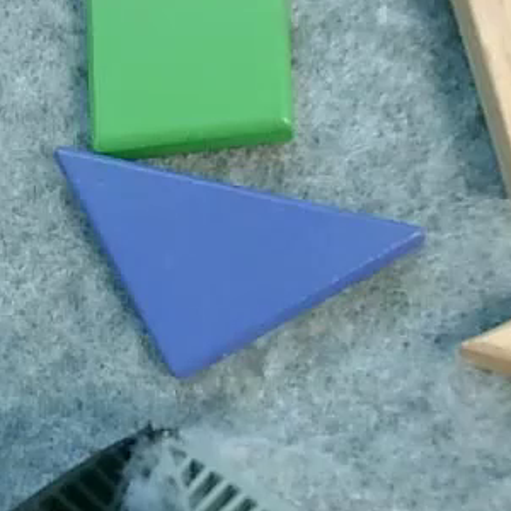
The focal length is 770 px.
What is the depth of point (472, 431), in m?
0.125
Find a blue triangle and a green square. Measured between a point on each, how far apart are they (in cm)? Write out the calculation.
Blue triangle: at (218, 263), depth ≈ 12.7 cm
Green square: at (188, 21), depth ≈ 13.1 cm
Difference in the image plane ≈ 4.2 cm
Depth difference = 13.1 - 12.7 = 0.4 cm
Straight-line distance = √(difference in the image plane² + depth difference²) = √(4.2² + 0.4²) = 4.2 cm
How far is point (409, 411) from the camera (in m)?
0.127
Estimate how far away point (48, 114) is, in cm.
14.4
